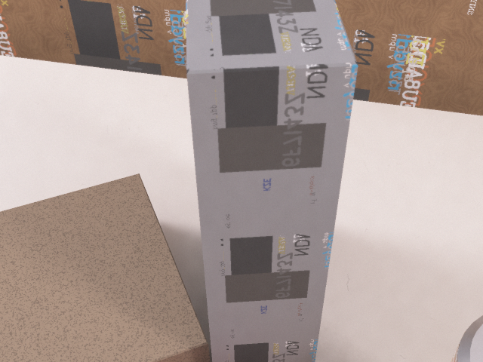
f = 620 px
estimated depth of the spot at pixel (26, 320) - 35 centimetres
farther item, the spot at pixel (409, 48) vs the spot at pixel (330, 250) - the spot at pixel (409, 48)
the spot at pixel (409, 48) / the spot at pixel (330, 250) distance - 35 centimetres
